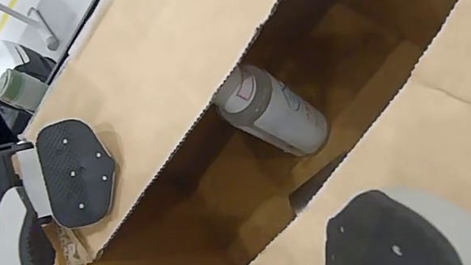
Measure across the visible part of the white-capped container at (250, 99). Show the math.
Real size ≈ 3.8 cm
Opposite edges: (257, 137), (289, 89)
Size in the image = √((289 − 257)² + (137 − 89)²) = 58 px
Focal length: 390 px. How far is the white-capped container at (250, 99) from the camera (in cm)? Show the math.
Depth = focal length × real size ÷ size in the image = 390 × 3.8 ÷ 58 = 25.6 cm
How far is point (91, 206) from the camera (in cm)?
21.1
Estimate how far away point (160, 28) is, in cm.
20.8
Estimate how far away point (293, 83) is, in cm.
33.3
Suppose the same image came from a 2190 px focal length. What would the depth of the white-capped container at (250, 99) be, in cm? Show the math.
Depth = focal length × real size ÷ size in the image = 2190 × 3.8 ÷ 58 = 143.5 cm
